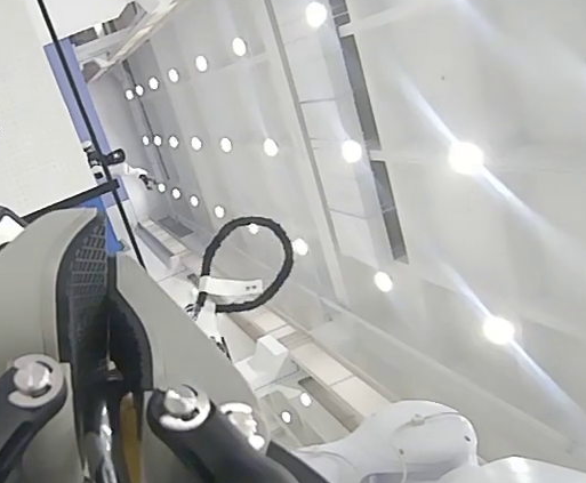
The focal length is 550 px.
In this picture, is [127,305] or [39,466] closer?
[39,466]

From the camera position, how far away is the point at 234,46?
20.910ft

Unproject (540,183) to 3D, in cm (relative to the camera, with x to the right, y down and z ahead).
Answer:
(170.3, -40.5, 450.0)

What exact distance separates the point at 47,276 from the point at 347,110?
564.1 cm

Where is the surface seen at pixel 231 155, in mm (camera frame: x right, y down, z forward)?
(-775, -1104, 7168)

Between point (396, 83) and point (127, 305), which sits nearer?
point (127, 305)

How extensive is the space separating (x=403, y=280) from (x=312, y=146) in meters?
1.65

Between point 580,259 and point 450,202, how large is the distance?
3.405 feet

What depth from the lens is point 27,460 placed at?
7.7 cm

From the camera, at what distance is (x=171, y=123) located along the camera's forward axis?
713.5 cm

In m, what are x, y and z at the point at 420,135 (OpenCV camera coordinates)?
(1.023, -0.879, 5.067)

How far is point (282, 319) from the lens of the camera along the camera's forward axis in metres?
7.41

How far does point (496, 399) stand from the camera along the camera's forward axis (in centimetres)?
555.5

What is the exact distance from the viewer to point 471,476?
52.0cm

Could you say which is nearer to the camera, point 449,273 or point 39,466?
point 39,466

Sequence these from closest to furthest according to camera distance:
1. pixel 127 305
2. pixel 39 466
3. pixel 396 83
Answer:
pixel 39 466
pixel 127 305
pixel 396 83

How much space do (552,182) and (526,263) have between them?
2.297 ft

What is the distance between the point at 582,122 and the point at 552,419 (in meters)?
2.52

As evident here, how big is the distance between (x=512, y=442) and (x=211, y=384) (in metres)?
5.93

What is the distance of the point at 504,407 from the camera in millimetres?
5497

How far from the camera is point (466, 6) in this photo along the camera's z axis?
14.282 ft

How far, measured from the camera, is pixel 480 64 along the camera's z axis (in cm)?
445.1

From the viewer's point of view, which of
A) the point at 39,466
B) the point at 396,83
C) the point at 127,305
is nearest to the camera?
the point at 39,466
